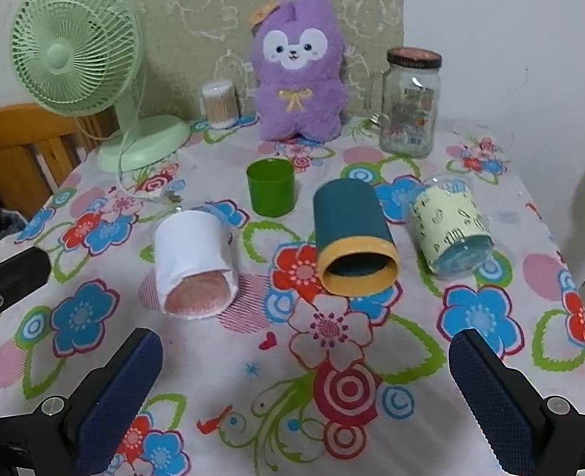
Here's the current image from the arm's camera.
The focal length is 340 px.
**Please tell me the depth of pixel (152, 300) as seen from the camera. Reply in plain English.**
The camera is 299 mm from pixel (152, 300).

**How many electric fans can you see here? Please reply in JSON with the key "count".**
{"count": 1}

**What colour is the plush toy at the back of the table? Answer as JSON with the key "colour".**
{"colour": "purple"}

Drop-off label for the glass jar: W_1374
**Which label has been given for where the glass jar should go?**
The glass jar should go to W_1374.

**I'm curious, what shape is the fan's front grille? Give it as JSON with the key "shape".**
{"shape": "round"}

